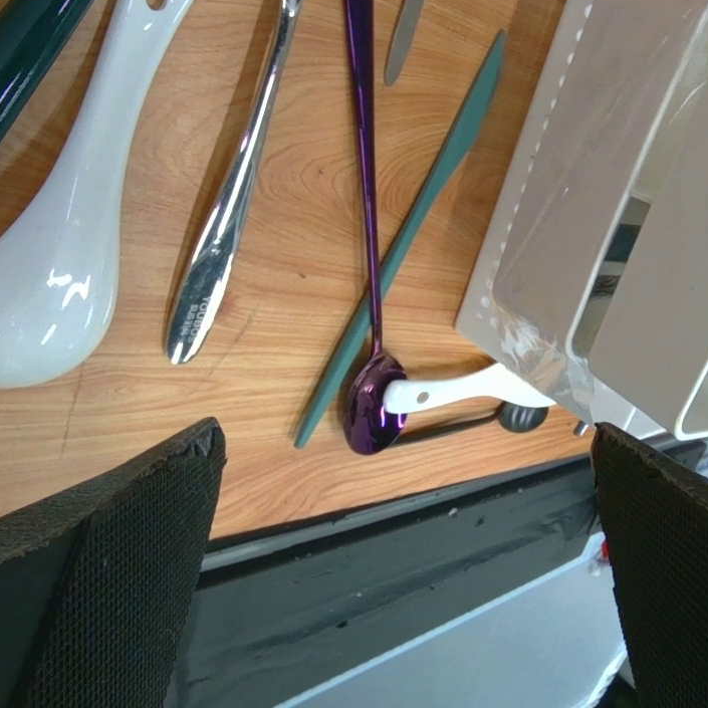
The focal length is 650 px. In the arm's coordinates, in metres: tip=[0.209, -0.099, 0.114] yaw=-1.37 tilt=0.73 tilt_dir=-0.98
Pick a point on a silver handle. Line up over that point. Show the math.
Silver handle: at (205, 277)
Spot straight below the gripper: (205, 264)
Offset right in the image ≈ -0.001 m
Offset up in the image ≈ -0.005 m
Image right, in the arm's axes = (cos(yaw), sin(yaw)) = (cos(-1.37), sin(-1.37)) = (0.199, -0.980)
Image up, in the arm's axes = (-sin(yaw), cos(yaw)) = (0.980, 0.199)
Move = offset right · image right + offset up · image up = -0.001 · (0.199, -0.980) + (-0.005) · (0.980, 0.199) = (-0.005, 0.000) m
Target = tip + move = (0.209, -0.099) + (-0.005, 0.000) = (0.204, -0.099) m
Length of the move = √((-0.005)² + 0.000²) = 0.005 m
Lined up before moving (within 0.02 m)? 0.005 < 0.02, so yes
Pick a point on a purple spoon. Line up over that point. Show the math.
Purple spoon: at (371, 425)
Spot straight below the gripper: (205, 264)
Offset right in the image ≈ 0.062 m
Offset up in the image ≈ -0.103 m
Image right, in the arm's axes = (cos(yaw), sin(yaw)) = (cos(-1.37), sin(-1.37)) = (0.199, -0.980)
Image up, in the arm's axes = (-sin(yaw), cos(yaw)) = (0.980, 0.199)
Move = offset right · image right + offset up · image up = 0.062 · (0.199, -0.980) + (-0.103) · (0.980, 0.199) = (-0.089, -0.081) m
Target = tip + move = (0.209, -0.099) + (-0.089, -0.081) = (0.120, -0.180) m
Length of the move = √((-0.089)² + (-0.081)²) = 0.120 m
Lined up before moving (within 0.02 m)? 0.120 ≥ 0.02, so no
